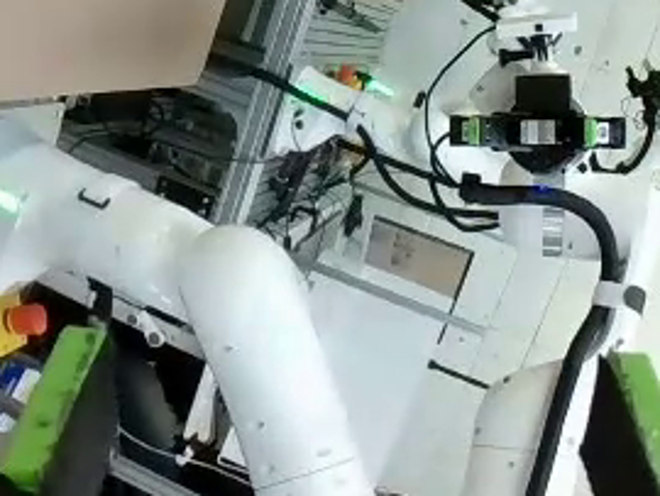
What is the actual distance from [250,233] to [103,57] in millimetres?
231

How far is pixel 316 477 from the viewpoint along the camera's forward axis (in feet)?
2.808

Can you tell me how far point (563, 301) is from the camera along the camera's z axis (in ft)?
11.647

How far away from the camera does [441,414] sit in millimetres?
3803

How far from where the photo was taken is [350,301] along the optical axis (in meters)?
3.122

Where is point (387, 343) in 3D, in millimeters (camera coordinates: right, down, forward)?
(205, 342, 3157)

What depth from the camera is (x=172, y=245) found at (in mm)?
891

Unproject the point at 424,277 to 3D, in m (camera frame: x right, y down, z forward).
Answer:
(0.335, 0.107, 3.152)

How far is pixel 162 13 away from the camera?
0.916m

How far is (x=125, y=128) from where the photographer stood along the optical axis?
6.912 feet

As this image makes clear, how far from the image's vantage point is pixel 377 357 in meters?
3.170

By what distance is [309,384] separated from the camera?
0.868 m

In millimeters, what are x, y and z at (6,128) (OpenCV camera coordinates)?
(-355, -126, 922)
